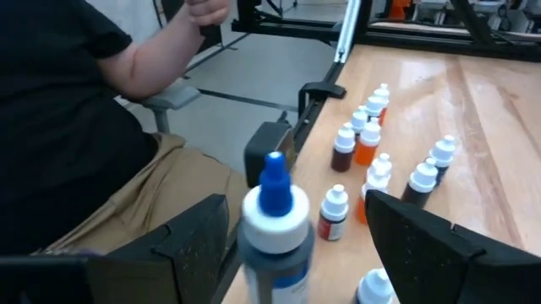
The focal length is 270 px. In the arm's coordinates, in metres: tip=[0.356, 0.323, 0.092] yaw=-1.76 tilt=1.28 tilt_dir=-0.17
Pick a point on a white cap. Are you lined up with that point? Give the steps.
White cap: at (335, 206)
Where the gripper would land if lowered straight down: (298, 200)
Error right in the picture ≈ 0.027 m
Error up in the picture ≈ 0.048 m (as if seen from straight overhead; perspective puts the point's pixel below the landing spot)
Picture right, in the arm's axes = (cos(yaw), sin(yaw)) = (cos(-1.76), sin(-1.76)) = (-0.188, -0.982)
Picture up, in the arm's axes = (-sin(yaw), cos(yaw)) = (0.982, -0.188)
Move = error right · picture right + error up · picture up = 0.027 · (-0.188, -0.982) + 0.048 · (0.982, -0.188) = (0.042, -0.036) m
Goal = tip + move = (0.356, 0.323) + (0.042, -0.036) = (0.398, 0.287) m
Length of the move = √(0.042² + (-0.036)²) = 0.055 m
Lined up (within 0.02 m)? 0.055 ≥ 0.02, so no
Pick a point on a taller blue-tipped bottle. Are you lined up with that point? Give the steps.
Taller blue-tipped bottle: at (276, 236)
Where the gripper would land if lowered straight down: (298, 200)
Error right in the picture ≈ -0.009 m
Error up in the picture ≈ -0.013 m
Picture right, in the arm's axes = (cos(yaw), sin(yaw)) = (cos(-1.76), sin(-1.76)) = (-0.188, -0.982)
Picture up, in the arm's axes = (-sin(yaw), cos(yaw)) = (0.982, -0.188)
Move = error right · picture right + error up · picture up = -0.009 · (-0.188, -0.982) + (-0.013) · (0.982, -0.188) = (-0.011, 0.011) m
Goal = tip + move = (0.356, 0.323) + (-0.011, 0.011) = (0.345, 0.334) m
Length of the move = √((-0.011)² + 0.011²) = 0.016 m
Lined up (within 0.02 m)? 0.016 < 0.02, so yes
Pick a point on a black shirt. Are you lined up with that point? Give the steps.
Black shirt: at (78, 148)
Where the gripper would land if lowered straight down: (298, 200)
Error right in the picture ≈ -0.317 m
Error up in the picture ≈ 0.259 m
Picture right, in the arm's axes = (cos(yaw), sin(yaw)) = (cos(-1.76), sin(-1.76)) = (-0.188, -0.982)
Picture up, in the arm's axes = (-sin(yaw), cos(yaw)) = (0.982, -0.188)
Move = error right · picture right + error up · picture up = -0.317 · (-0.188, -0.982) + 0.259 · (0.982, -0.188) = (0.314, 0.263) m
Goal = tip + move = (0.356, 0.323) + (0.314, 0.263) = (0.670, 0.586) m
Length of the move = √(0.314² + 0.263²) = 0.410 m
Lined up (within 0.02 m)? 0.410 ≥ 0.02, so no
